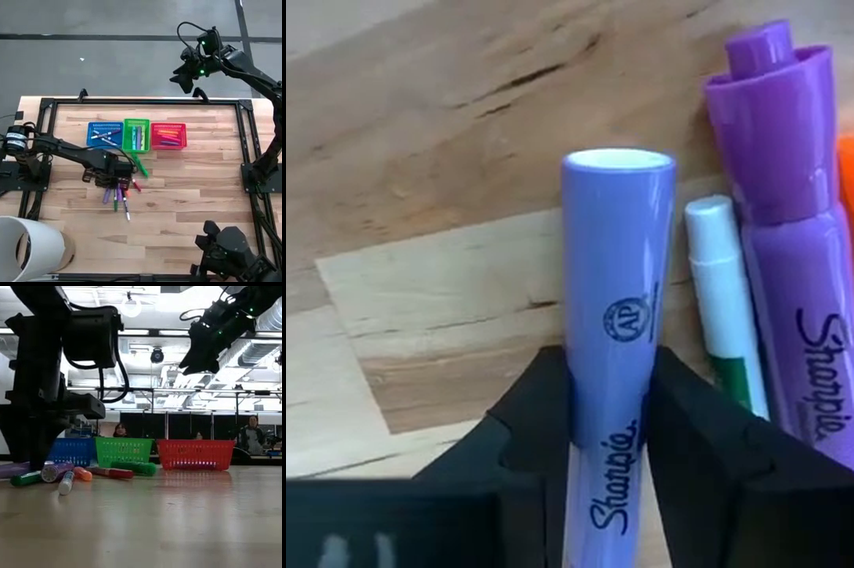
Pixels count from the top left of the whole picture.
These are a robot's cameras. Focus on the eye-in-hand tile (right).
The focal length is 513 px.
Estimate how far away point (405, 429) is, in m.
0.098
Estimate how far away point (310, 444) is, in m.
0.099
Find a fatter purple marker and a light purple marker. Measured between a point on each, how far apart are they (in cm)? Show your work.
Fatter purple marker: pixel (796, 252), depth ≈ 7.7 cm
Light purple marker: pixel (613, 316), depth ≈ 8.2 cm
Difference in the image plane ≈ 2.9 cm
Depth difference = 8.2 - 7.7 = 0.5 cm
Distance = √(difference in the image plane² + depth difference²) = √(2.9² + 0.5²) = 2.9 cm
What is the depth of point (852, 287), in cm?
8.2
